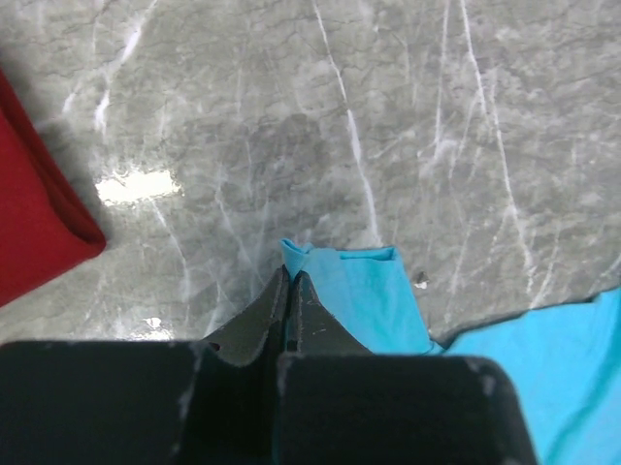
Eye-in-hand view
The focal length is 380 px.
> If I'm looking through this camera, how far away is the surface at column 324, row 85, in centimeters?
22.9 cm.
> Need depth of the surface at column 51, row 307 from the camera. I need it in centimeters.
20.6 cm.
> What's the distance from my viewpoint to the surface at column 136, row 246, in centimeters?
21.3 cm.
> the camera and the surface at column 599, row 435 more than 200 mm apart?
Yes.
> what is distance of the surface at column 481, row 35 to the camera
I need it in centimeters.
25.3 cm.
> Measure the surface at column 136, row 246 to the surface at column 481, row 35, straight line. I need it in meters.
0.259 m.
